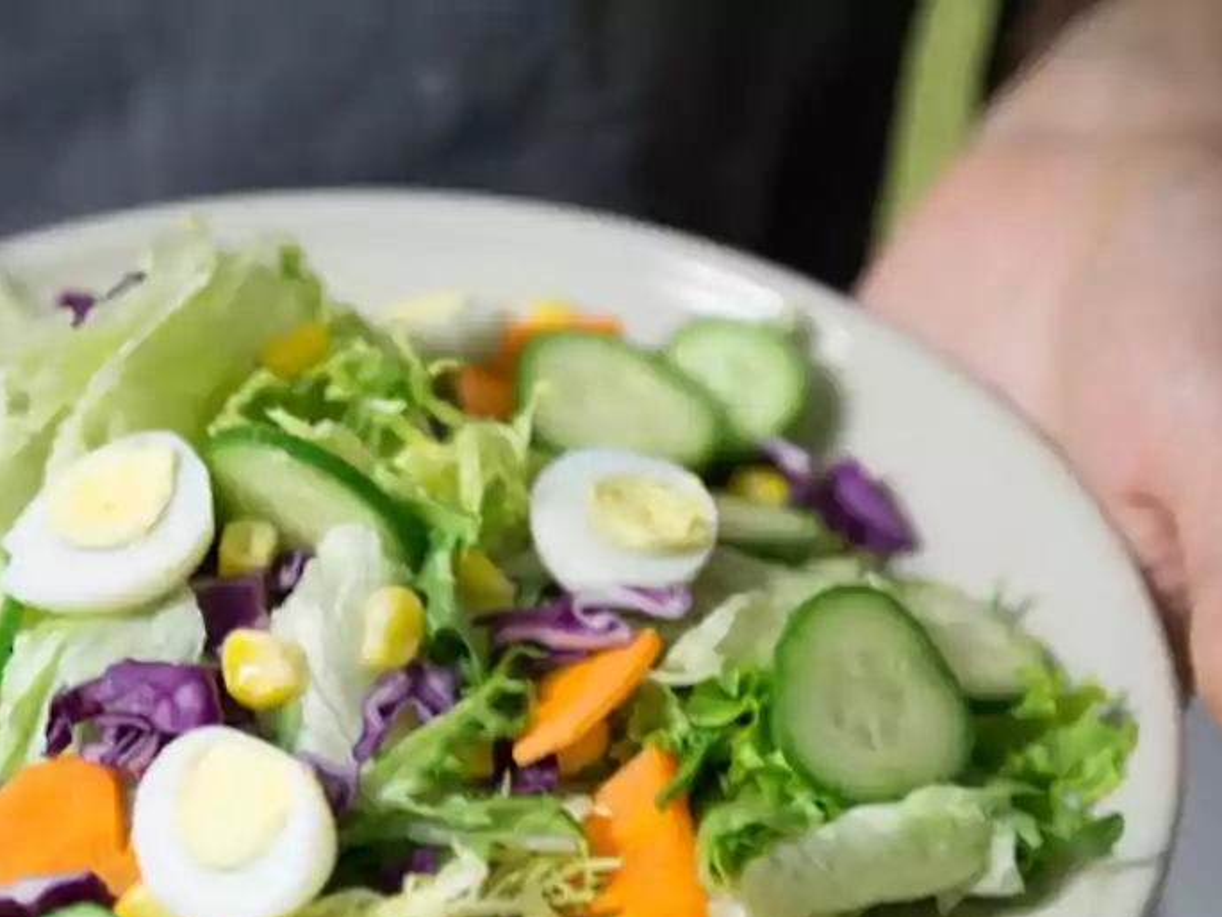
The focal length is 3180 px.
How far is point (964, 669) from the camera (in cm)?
51.2
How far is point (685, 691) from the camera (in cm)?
51.3
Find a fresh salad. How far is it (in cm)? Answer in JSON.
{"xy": [338, 762], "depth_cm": 50.2}
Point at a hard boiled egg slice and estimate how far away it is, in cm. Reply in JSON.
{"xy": [113, 528], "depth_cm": 52.0}
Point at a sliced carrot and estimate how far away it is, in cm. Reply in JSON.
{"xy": [643, 901], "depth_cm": 48.1}
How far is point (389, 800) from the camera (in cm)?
49.4
